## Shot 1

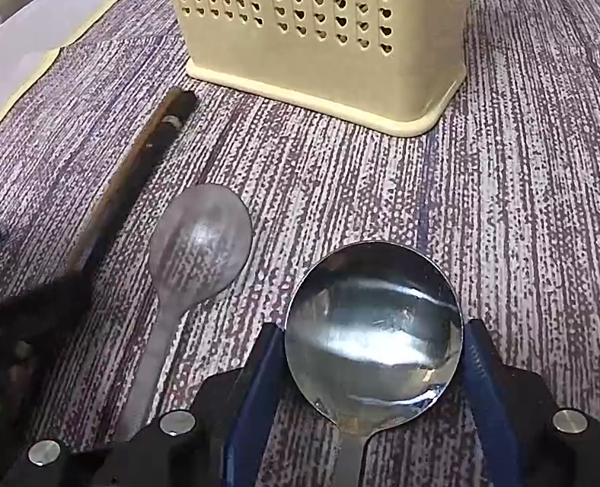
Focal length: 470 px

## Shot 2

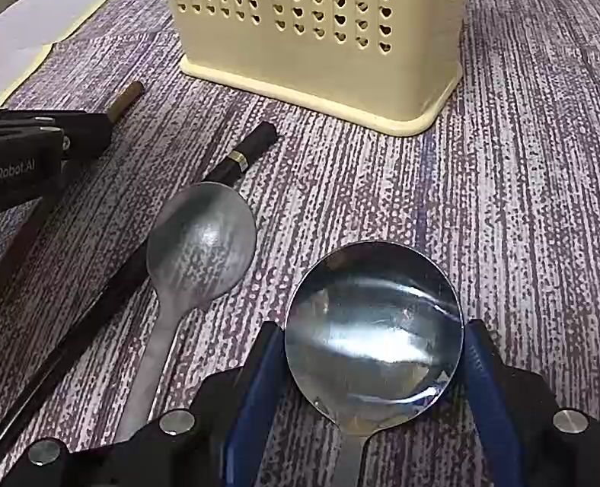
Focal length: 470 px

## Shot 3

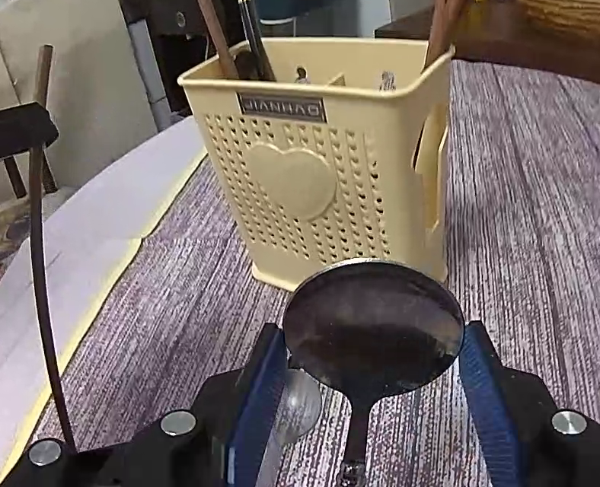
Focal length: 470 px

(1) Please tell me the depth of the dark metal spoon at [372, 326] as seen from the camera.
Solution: 4.4 inches.
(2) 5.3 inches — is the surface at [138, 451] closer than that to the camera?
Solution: Yep.
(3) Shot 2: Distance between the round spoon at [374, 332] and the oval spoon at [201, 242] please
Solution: 2.4 inches.
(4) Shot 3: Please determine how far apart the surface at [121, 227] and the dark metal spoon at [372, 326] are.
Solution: 14.8 inches.
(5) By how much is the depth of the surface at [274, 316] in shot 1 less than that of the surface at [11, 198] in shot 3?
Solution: 27.1 inches.
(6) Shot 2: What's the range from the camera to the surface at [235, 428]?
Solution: 3.2 inches.
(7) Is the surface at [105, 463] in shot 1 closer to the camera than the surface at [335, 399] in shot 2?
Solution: Yep.
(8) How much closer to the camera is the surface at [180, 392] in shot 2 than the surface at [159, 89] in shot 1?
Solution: 3.8 inches.
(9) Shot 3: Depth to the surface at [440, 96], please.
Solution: 8.3 inches.
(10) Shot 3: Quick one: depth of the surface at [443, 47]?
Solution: 8.0 inches.
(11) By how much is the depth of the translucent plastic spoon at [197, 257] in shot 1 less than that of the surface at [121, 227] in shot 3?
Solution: 11.4 inches.
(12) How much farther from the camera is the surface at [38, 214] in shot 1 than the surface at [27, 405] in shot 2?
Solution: 2.3 inches.
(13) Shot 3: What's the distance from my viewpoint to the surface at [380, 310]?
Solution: 4.4 inches.
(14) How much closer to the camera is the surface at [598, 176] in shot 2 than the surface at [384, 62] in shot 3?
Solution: 3.6 inches.
